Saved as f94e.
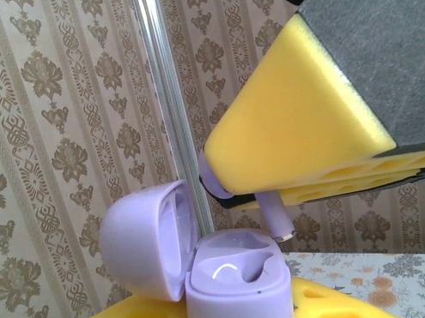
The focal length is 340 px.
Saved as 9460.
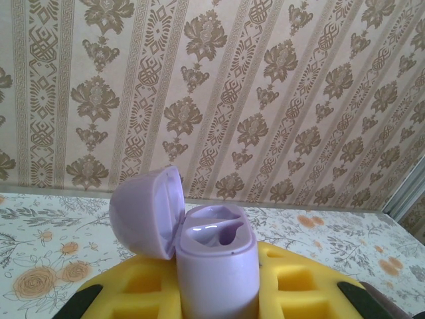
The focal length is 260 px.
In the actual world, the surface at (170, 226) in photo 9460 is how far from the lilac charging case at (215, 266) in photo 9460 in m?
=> 0.019
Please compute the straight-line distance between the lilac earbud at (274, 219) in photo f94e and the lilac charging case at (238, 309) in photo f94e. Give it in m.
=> 0.031
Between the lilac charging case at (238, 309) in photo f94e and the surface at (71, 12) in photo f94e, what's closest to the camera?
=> lilac charging case at (238, 309) in photo f94e
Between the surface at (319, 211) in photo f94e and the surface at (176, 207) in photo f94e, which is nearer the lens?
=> surface at (176, 207) in photo f94e
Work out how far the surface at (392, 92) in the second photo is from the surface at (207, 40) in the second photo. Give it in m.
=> 0.432
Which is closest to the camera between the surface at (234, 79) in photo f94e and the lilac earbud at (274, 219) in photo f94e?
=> lilac earbud at (274, 219) in photo f94e
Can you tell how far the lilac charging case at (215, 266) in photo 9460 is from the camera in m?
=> 0.057
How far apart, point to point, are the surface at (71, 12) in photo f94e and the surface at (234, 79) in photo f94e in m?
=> 0.320
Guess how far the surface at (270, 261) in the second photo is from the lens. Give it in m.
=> 0.073
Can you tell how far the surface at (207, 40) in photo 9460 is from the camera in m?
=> 0.398
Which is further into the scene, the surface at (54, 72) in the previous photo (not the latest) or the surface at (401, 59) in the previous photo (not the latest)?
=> surface at (54, 72) in the previous photo (not the latest)
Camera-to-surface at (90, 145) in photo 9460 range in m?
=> 0.434
